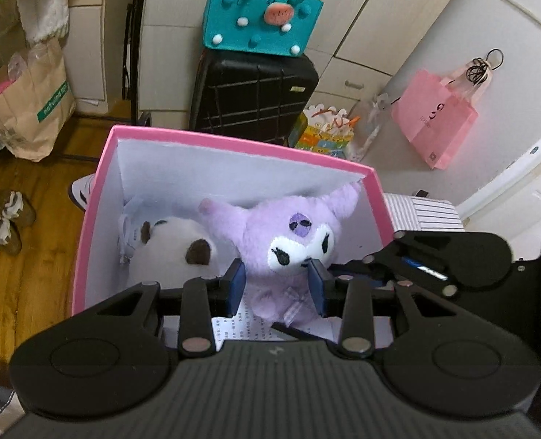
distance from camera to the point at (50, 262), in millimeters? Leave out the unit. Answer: 715
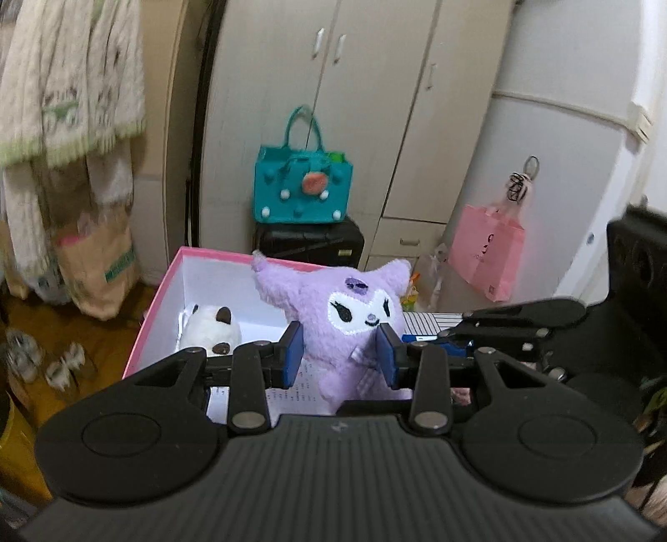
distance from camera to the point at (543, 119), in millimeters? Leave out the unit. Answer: 842
